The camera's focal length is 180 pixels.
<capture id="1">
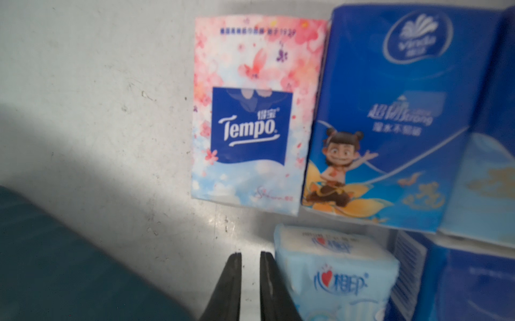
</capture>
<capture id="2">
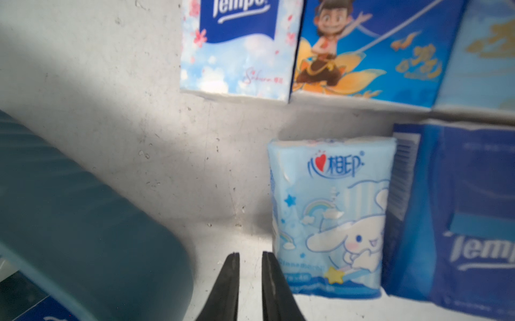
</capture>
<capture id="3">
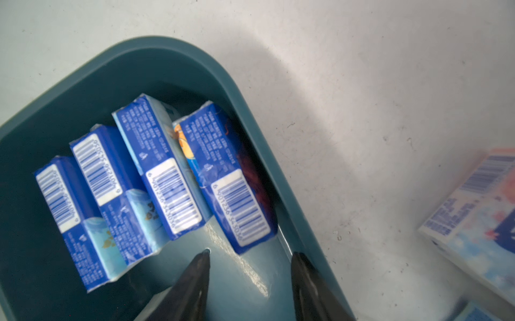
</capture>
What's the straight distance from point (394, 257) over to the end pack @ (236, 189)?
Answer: 135 mm
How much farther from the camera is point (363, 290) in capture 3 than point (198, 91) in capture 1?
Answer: 62 mm
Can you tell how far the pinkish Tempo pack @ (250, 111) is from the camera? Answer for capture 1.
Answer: 73 mm
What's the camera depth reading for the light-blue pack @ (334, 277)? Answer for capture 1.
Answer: 76 mm
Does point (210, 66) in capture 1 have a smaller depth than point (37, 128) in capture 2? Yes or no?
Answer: Yes
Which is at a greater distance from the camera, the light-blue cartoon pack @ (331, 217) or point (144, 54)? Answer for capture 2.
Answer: Point (144, 54)
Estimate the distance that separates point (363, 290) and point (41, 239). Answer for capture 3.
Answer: 227 mm
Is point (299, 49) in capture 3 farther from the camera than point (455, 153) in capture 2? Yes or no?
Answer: Yes
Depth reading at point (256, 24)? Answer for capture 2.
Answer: 72 mm
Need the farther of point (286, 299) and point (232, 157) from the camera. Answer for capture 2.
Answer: Point (232, 157)
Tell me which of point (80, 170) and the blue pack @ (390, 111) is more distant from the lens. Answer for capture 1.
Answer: Point (80, 170)
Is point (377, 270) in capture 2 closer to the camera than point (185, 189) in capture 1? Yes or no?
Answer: Yes
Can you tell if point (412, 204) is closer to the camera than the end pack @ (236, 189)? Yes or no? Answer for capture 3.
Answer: No
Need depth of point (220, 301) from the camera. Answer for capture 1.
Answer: 64 mm
